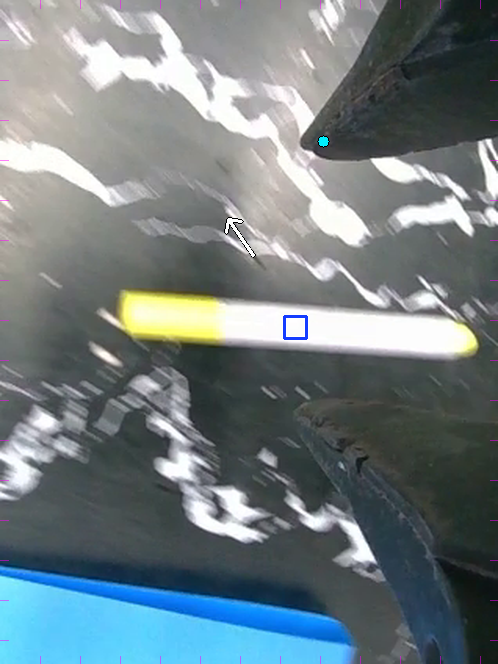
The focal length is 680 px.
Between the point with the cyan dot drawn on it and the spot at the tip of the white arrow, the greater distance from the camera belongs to the spot at the tip of the white arrow.
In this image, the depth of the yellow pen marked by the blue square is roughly 23 cm.
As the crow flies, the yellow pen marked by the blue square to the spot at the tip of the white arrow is 4 cm.
